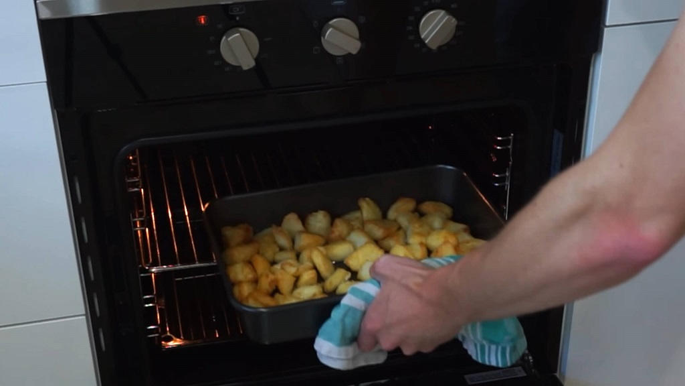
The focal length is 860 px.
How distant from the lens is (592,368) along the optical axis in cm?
128

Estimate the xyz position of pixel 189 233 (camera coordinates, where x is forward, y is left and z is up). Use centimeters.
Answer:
(132, 23, -6)

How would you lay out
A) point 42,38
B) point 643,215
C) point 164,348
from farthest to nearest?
point 164,348, point 42,38, point 643,215

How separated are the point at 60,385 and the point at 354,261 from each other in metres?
0.42

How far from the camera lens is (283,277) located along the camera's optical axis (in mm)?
1170

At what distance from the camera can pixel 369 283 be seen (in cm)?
105

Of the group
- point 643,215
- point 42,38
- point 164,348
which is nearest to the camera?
point 643,215

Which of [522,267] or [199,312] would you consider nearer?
[522,267]

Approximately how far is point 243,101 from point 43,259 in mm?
301

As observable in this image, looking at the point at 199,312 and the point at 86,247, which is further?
the point at 199,312

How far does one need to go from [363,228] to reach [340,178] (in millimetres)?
86

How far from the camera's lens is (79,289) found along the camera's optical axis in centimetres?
105

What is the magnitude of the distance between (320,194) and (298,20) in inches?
14.0

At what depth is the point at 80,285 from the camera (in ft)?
3.44

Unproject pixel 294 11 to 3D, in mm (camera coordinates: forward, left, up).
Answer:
(950, 53, 200)

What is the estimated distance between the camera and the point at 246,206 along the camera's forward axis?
124 centimetres

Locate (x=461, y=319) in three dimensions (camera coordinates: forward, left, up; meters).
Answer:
(0.86, -0.12, -0.13)

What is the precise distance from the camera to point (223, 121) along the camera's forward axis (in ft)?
3.33

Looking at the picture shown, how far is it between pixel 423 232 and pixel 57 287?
0.49 m

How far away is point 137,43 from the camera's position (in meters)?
0.93

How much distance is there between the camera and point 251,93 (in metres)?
0.99

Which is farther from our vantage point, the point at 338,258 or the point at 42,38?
the point at 338,258

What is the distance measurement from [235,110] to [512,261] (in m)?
0.42
